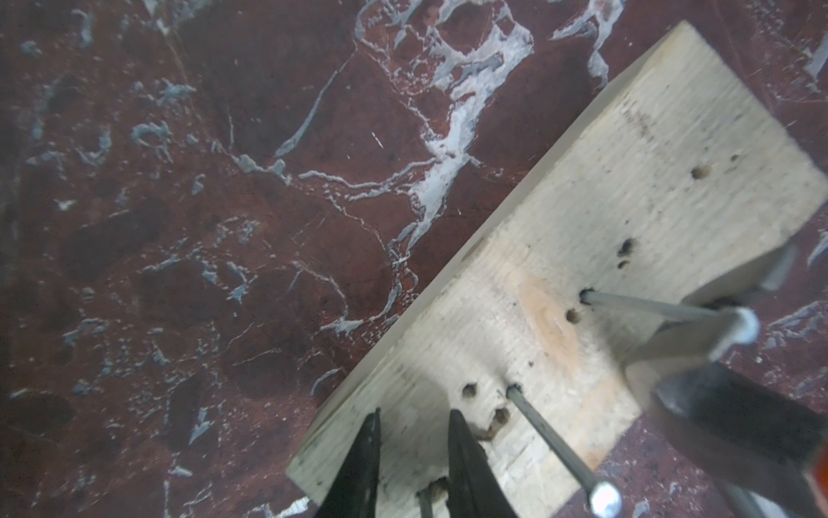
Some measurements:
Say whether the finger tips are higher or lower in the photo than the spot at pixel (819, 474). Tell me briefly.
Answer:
The finger tips are higher in the photo.
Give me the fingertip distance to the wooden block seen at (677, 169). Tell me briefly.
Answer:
The gap is 122 mm.
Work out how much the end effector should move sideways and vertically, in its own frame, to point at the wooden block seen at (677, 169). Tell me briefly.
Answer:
The gripper should go 92 mm right and 68 mm up.
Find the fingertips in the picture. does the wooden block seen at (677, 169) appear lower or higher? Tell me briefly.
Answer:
The wooden block seen at (677, 169) is higher in the picture.
